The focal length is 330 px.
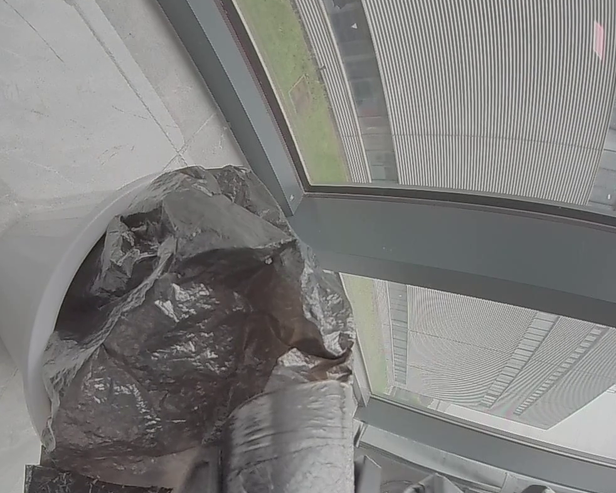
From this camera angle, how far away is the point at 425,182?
1.946ft

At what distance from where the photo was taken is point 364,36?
1.397ft

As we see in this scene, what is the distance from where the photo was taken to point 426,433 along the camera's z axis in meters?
1.627

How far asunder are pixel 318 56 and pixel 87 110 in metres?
0.339

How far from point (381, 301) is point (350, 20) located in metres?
0.763

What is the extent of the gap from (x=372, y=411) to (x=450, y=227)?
1.555 meters

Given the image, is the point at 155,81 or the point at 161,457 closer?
the point at 161,457

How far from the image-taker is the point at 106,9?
30.3 centimetres

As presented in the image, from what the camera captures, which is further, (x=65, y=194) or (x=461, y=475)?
(x=461, y=475)

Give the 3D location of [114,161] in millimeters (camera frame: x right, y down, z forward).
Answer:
(-229, -111, 347)

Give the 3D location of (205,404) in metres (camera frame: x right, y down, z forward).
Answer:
(-0.028, 0.045, 0.083)

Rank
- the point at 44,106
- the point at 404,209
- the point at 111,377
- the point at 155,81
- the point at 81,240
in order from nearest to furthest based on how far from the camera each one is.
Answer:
the point at 111,377 → the point at 81,240 → the point at 44,106 → the point at 155,81 → the point at 404,209

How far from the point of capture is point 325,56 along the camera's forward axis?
1.540 ft

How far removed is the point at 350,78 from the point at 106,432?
0.533 meters

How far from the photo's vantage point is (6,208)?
233 mm

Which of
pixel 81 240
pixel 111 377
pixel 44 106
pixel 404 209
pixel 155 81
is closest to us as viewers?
pixel 111 377

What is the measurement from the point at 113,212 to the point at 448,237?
0.519m

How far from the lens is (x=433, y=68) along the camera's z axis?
430 millimetres

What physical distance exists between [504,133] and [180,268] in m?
0.529

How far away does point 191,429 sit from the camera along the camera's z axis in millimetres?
82

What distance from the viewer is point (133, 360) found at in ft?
0.257

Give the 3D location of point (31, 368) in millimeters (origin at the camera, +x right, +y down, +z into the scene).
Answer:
(-117, 52, 100)

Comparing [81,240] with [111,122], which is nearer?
[81,240]
